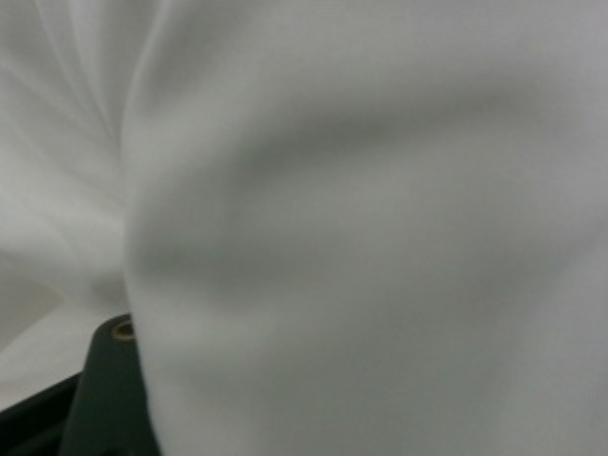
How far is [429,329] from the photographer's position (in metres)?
0.06

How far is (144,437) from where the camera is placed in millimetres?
55

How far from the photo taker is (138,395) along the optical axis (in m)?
0.06

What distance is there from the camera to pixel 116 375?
6.6 centimetres

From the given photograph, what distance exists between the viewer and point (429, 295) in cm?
6.3

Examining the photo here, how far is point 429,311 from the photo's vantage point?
6.3 centimetres
